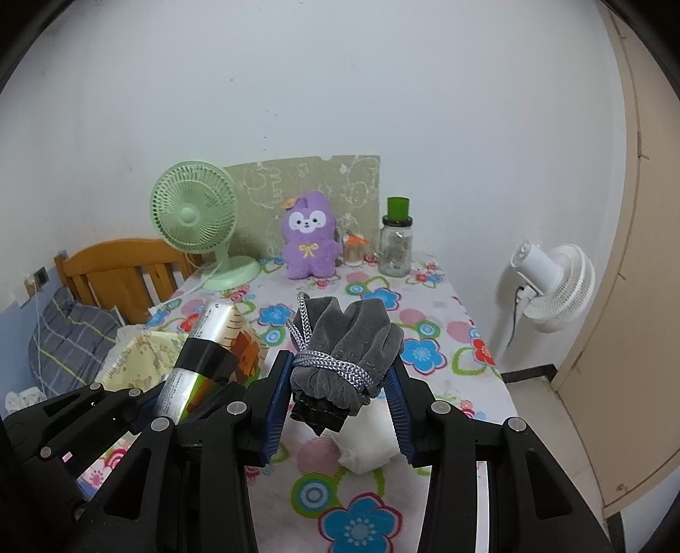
Input: How far is point (319, 205) from me, looking through this camera in inches?
Output: 25.5 inches
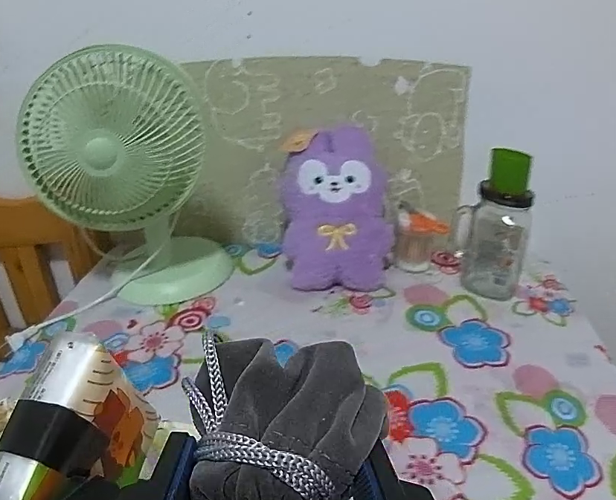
Input: How far is point (432, 72) from me, looking through this camera in inches?
Output: 23.4 inches
